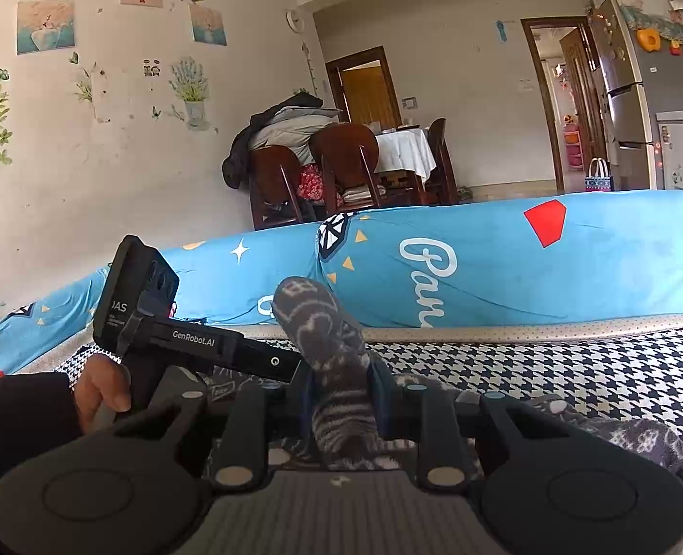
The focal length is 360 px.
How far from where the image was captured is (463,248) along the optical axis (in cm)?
48.2

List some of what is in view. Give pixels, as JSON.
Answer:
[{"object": "fridge", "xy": [626, 94]}, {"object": "garment", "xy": [321, 337]}]

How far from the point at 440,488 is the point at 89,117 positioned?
173.7 centimetres

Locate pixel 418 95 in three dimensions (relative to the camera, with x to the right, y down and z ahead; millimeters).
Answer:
(915, -2159, 3827)

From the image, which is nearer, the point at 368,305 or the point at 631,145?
the point at 368,305

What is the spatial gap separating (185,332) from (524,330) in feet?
1.341

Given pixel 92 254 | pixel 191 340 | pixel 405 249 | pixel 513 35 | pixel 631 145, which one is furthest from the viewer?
pixel 513 35

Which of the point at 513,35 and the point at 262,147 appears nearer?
the point at 262,147

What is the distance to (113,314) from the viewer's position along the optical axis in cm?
22.3

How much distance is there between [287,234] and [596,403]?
537 millimetres

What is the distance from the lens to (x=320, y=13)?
346.4 centimetres

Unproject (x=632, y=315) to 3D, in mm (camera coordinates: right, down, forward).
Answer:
(395, 48, 368)

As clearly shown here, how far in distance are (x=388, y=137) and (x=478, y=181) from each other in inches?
91.04

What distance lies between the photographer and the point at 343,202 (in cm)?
195.5

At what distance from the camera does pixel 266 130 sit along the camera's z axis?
1729mm

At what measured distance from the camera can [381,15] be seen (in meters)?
3.510

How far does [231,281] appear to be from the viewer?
0.695 metres

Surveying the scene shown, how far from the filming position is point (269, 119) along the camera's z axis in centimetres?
170.3
